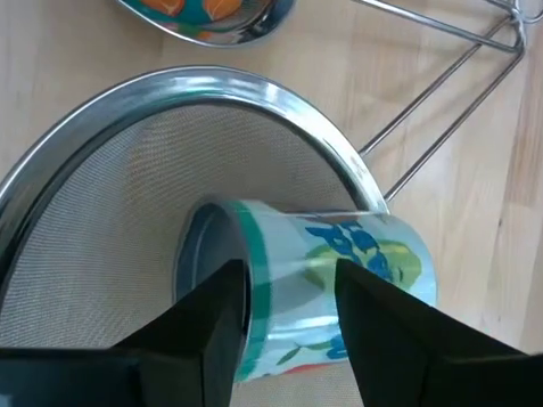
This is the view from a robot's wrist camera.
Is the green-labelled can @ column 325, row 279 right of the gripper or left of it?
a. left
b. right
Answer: b
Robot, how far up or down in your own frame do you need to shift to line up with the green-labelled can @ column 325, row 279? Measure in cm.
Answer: 0.2 cm down.
